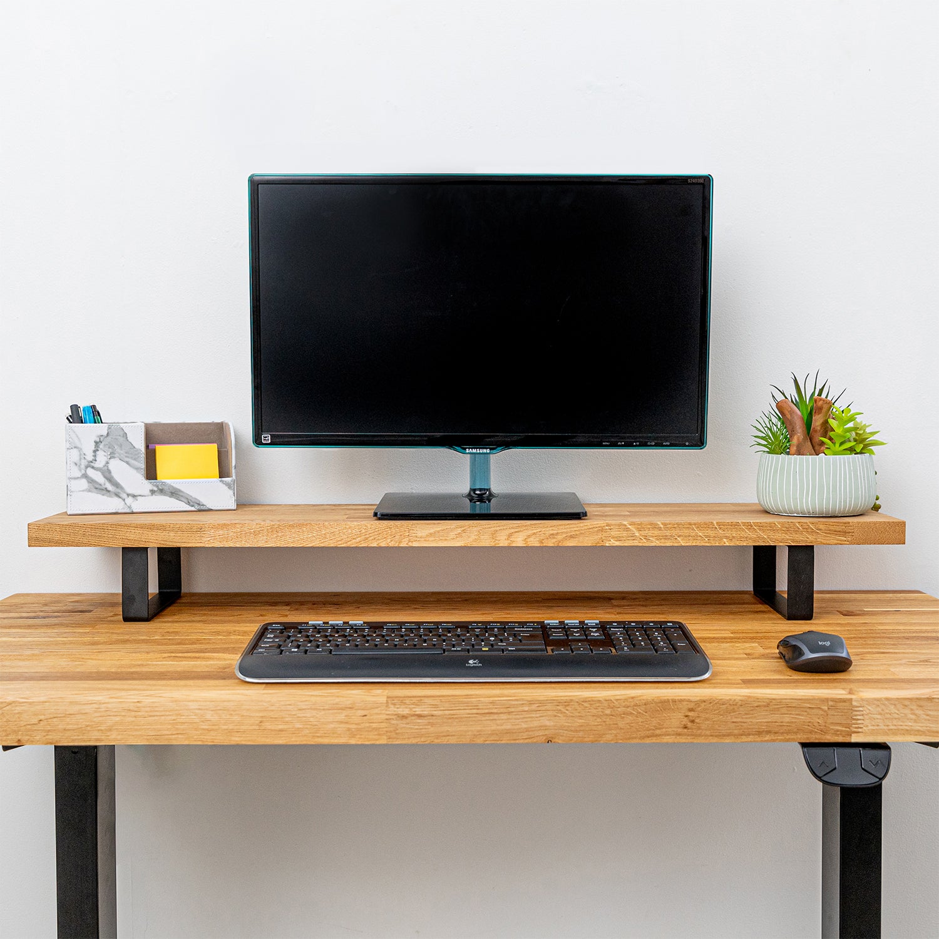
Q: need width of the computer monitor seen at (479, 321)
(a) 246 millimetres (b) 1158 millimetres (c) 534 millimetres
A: (c) 534 millimetres
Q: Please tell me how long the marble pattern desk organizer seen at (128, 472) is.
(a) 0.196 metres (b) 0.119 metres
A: (a) 0.196 metres
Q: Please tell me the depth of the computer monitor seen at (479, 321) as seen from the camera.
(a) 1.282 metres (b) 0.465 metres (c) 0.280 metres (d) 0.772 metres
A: (a) 1.282 metres
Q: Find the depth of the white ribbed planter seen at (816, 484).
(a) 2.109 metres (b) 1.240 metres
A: (b) 1.240 metres
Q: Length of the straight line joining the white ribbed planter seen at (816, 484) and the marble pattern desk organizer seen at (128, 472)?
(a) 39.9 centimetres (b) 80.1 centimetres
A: (b) 80.1 centimetres
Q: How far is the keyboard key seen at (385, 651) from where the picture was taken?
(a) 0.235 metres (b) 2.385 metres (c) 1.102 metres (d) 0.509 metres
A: (c) 1.102 metres
